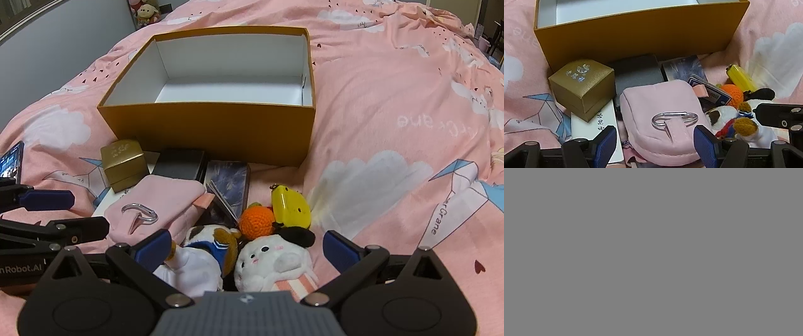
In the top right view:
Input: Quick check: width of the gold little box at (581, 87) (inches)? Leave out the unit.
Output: 2.8
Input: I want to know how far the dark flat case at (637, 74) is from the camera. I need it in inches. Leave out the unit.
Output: 12.1
